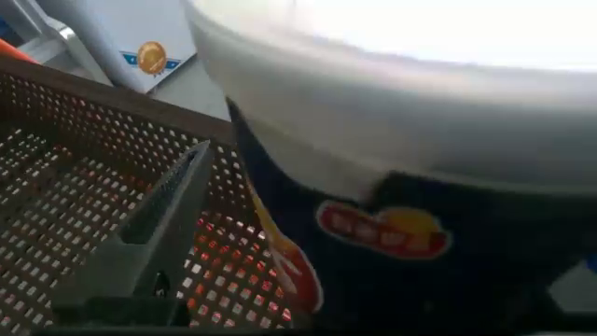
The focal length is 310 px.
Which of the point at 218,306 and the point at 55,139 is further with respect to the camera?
the point at 55,139

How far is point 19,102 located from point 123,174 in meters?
0.14

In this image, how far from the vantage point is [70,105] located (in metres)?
0.28

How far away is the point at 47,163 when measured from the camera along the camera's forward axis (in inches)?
12.76

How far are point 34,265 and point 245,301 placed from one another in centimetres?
18.9

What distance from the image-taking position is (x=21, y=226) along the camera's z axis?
284mm

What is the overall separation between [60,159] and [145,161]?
0.413 ft

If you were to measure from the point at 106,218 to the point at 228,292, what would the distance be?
0.455ft

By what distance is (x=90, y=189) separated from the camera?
30.1 centimetres

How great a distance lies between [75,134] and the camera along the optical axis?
0.31m

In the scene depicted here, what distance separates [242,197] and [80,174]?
19.3cm

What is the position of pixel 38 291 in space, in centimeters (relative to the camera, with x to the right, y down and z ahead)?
(-21.0, 9.5, 24.6)

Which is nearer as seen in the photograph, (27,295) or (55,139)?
(27,295)

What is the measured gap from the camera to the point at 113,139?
11.07 inches

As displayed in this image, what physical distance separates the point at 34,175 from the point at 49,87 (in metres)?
0.10

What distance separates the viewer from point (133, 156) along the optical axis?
0.28 metres

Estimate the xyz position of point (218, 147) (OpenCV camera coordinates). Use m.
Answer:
(-0.057, -0.018, 0.220)

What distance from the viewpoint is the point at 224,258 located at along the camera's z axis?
9.88 inches

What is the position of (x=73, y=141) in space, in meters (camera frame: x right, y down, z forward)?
(-0.234, -0.033, 0.317)

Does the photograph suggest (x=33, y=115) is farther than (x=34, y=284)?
Yes

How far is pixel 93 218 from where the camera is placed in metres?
0.28
